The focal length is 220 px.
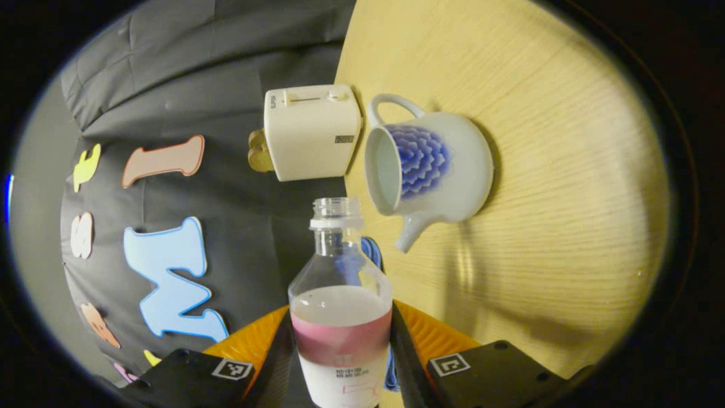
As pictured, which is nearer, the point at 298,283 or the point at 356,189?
the point at 298,283

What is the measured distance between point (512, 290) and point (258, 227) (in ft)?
1.611

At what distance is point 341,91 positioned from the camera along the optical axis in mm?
334

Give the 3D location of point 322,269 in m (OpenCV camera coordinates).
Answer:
(-0.020, 0.039, 0.110)

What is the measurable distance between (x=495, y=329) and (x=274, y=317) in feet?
0.551

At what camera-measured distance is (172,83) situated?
1.464ft

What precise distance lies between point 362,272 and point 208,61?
2.730 feet

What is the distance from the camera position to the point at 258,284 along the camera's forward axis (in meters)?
0.427

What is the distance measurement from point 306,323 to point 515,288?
0.141 metres

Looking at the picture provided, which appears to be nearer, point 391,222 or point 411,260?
point 411,260

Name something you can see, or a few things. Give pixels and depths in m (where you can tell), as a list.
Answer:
- bottle [340,318]: 0.095 m
- teapot [427,166]

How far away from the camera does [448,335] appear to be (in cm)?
9.0

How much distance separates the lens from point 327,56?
1.824 feet

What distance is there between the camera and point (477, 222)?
162 millimetres

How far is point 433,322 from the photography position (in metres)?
0.106

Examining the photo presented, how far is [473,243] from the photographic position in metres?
0.166

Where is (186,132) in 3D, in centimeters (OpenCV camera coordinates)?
(-52.3, -25.7, 47.7)

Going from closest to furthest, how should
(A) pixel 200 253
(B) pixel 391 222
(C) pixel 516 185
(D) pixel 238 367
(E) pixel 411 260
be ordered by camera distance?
(D) pixel 238 367, (C) pixel 516 185, (E) pixel 411 260, (B) pixel 391 222, (A) pixel 200 253
